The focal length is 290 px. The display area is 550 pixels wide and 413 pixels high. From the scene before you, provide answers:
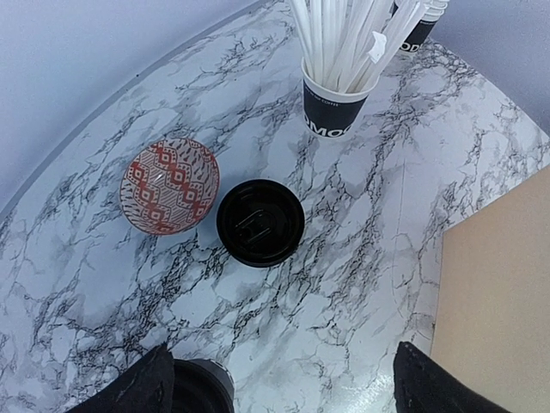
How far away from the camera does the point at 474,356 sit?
208 millimetres

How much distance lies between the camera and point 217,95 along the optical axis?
407 mm

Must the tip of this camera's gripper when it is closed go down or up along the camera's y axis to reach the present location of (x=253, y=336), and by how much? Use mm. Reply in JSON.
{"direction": "down", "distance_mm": 84}

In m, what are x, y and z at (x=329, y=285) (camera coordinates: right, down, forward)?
(0.056, 0.083, 0.320)

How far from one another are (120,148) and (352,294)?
0.374 meters

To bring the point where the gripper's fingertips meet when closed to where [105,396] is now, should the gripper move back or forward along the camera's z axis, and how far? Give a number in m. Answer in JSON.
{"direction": "back", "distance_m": 0.036}

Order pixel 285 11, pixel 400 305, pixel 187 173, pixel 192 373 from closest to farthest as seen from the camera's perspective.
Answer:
pixel 192 373
pixel 400 305
pixel 187 173
pixel 285 11

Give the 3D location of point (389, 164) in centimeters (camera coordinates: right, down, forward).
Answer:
(14.9, -6.5, 37.3)

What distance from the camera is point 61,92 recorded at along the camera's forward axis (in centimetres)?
34.0

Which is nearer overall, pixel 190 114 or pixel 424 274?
pixel 424 274

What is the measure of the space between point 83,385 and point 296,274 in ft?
1.034

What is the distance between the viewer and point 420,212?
0.351 m

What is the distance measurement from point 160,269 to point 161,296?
32 mm

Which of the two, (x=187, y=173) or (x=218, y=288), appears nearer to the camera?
(x=218, y=288)

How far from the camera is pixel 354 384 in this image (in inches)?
11.11

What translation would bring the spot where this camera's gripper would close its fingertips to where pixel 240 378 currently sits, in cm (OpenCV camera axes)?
(-4.6, 13.0, 19.1)

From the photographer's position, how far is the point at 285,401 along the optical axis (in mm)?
276

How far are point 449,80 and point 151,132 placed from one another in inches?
20.46

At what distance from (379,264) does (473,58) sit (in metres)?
0.548

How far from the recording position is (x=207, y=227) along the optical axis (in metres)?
0.340

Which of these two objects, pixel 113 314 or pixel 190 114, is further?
pixel 190 114

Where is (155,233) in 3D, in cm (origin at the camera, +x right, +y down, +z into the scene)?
(-12.8, 2.2, 27.9)

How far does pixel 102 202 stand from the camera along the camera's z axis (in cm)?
34.8

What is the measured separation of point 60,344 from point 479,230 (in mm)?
532

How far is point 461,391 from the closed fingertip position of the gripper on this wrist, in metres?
0.060

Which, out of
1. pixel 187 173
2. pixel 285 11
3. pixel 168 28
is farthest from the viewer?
pixel 285 11

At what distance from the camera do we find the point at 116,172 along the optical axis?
1.193ft
